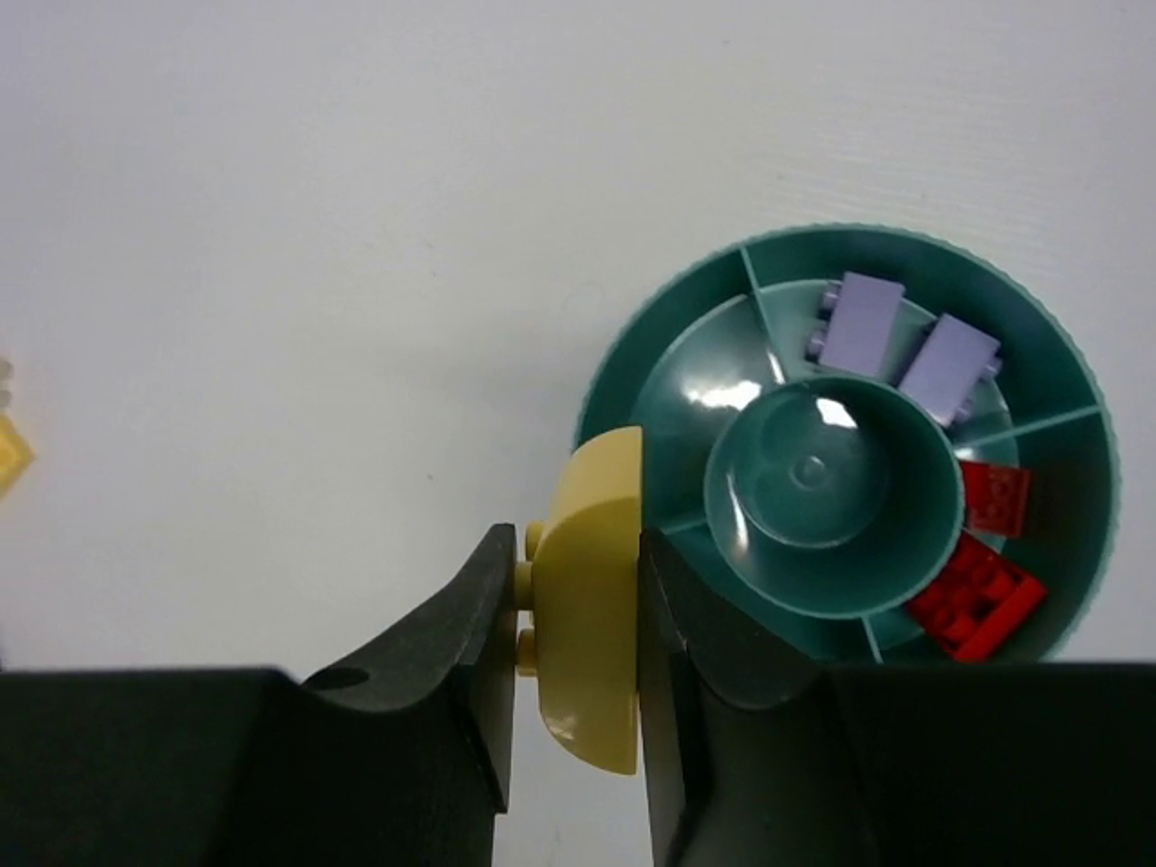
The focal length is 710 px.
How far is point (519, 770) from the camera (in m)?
0.33
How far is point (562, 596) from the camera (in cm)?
13.0
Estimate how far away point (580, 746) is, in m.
0.14
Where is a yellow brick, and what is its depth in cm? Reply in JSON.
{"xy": [13, 450], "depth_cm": 38.8}
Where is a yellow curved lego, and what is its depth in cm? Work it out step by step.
Location: (580, 645)
Opposite edges: (577, 755), (582, 446)
Apparent size = √((582 − 577)² + (755 − 446)²) = 309 px
Physical size ≈ 6.1 cm
Distance = focal length × physical size ÷ apparent size = 710 × 6.1 ÷ 309 = 14.0 cm
